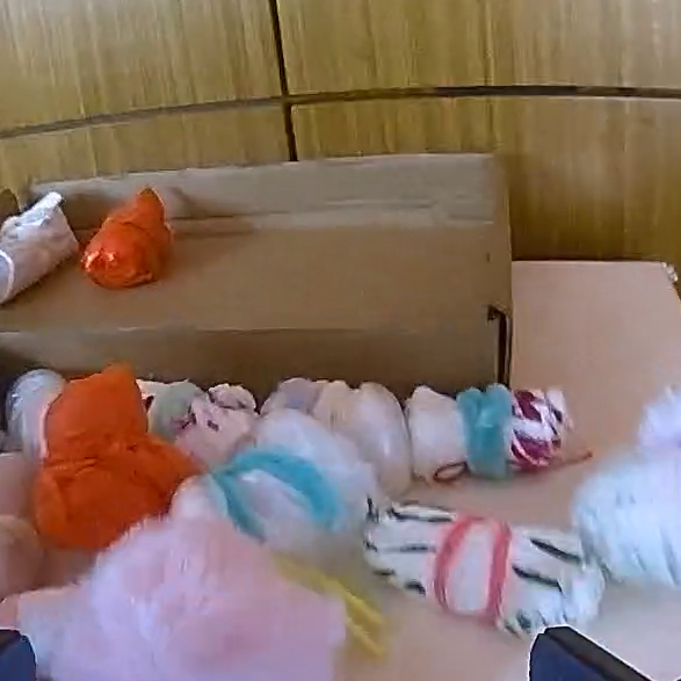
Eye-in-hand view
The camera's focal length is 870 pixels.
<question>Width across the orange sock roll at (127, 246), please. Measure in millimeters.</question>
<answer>Somewhere near 56 millimeters.</answer>
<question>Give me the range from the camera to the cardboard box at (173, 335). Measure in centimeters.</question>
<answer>I'd say 32.1 centimeters.</answer>
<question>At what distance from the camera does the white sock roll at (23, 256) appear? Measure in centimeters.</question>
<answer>That's 48.6 centimeters.</answer>
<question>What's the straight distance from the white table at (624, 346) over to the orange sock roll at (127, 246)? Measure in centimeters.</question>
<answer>They're about 26.8 centimeters apart.</answer>
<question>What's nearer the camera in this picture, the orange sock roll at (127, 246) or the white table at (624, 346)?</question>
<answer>Going with the white table.</answer>
